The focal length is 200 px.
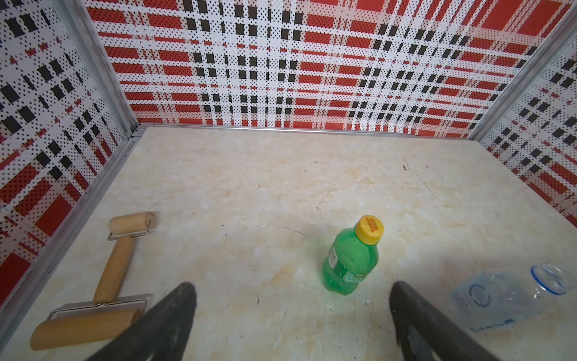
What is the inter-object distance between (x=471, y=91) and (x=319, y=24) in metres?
0.556

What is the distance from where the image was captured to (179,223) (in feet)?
1.275

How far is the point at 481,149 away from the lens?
0.702 m

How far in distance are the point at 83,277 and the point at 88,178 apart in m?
0.264

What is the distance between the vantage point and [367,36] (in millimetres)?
532

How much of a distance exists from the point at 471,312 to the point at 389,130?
1.899 feet

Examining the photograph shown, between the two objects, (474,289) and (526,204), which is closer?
(474,289)

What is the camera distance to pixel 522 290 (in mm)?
248

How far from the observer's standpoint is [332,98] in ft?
2.124

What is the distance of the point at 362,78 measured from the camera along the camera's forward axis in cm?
61.1

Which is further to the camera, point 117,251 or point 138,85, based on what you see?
point 138,85

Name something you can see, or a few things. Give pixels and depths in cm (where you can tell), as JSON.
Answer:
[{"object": "yellow-orange cap", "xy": [370, 229], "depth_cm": 23.5}, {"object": "green bottle", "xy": [350, 263], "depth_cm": 26.2}, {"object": "clear bottle", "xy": [506, 299]}, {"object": "wooden double roller", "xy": [106, 281], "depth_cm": 28.9}]

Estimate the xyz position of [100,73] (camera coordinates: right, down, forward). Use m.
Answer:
(-0.450, -0.230, 0.475)

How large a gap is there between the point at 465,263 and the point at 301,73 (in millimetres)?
569

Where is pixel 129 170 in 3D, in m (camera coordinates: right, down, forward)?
(-0.371, -0.017, 0.462)

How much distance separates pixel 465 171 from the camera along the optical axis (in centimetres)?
60.2

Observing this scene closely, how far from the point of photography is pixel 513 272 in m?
0.397

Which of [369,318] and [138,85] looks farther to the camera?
[138,85]
